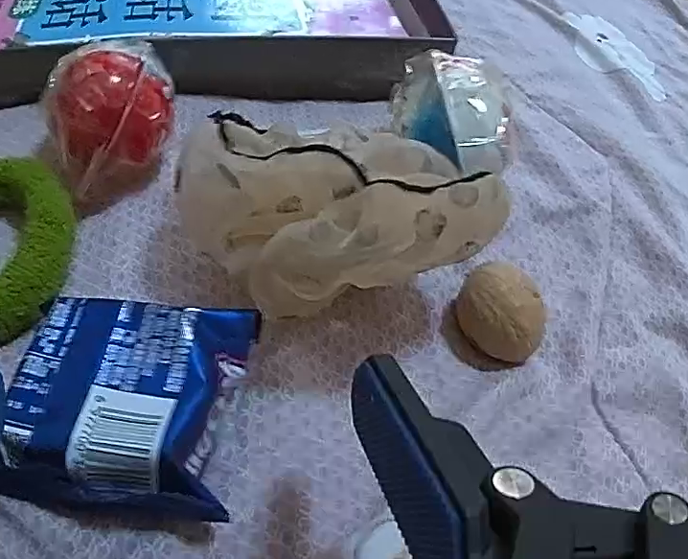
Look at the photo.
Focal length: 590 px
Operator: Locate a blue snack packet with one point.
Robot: <126, 400>
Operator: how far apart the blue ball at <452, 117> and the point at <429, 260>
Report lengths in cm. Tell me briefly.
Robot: Looks like 7.8 cm.
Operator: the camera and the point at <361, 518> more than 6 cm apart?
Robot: yep
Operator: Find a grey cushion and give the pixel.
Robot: There isn't a grey cushion in this view.
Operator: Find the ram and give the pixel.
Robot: This photo doesn't show any ram.
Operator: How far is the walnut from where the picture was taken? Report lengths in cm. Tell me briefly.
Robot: Maybe 18.6 cm.
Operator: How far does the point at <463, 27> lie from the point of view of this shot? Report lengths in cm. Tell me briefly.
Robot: 34.3 cm, roughly.
